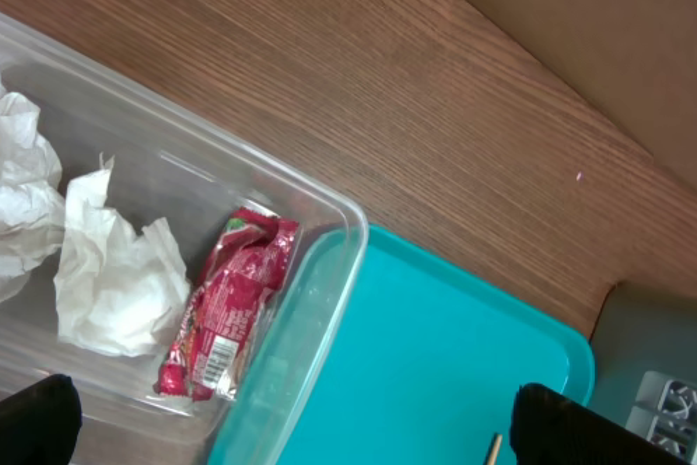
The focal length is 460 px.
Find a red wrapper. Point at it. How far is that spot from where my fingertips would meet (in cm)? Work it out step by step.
Where the fingertips would meet: at (292, 400), depth ≈ 9.5 cm
Red wrapper: at (247, 265), depth ≈ 30.3 cm
Forward = object depth - fingertip depth = 30.3 - 9.5 = 20.8 cm
Right of the fingertips ≈ -3.2 cm
Down from the fingertips ≈ -1.7 cm
Total distance = sqrt(forward^2 + right^2 + down^2) = sqrt(20.8^2 + (-3.2)^2 + (-1.7)^2) = 21.1 cm
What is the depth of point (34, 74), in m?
0.27
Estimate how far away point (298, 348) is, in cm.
31.0
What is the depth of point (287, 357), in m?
0.32
